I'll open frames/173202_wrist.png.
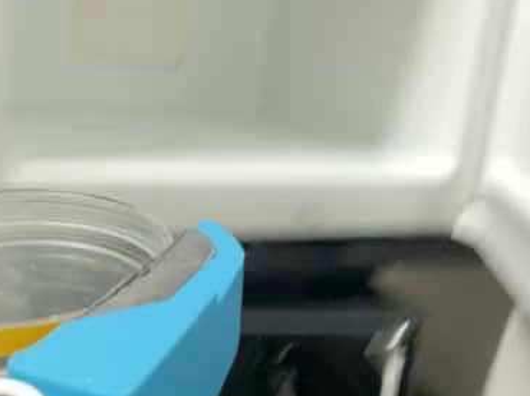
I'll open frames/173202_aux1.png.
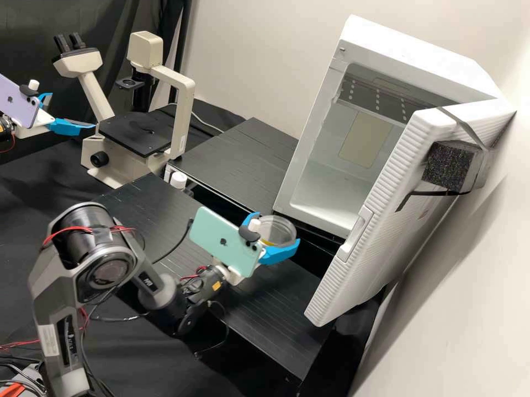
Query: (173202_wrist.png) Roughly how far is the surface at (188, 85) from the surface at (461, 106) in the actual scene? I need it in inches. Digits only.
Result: 9.8
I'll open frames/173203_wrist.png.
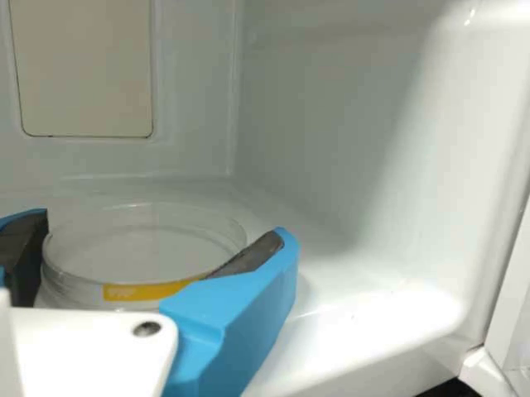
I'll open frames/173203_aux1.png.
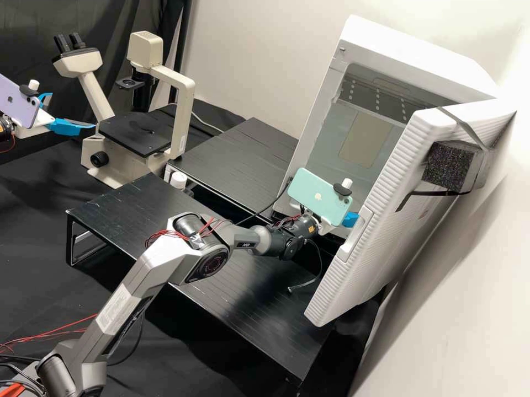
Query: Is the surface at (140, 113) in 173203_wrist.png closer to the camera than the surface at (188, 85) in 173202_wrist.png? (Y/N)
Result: Y
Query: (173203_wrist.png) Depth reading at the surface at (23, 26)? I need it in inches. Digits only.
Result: 10.4
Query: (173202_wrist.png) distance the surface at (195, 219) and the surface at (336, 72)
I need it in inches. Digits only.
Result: 8.5
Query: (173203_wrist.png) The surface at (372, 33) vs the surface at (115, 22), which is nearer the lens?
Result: surface at (372, 33)
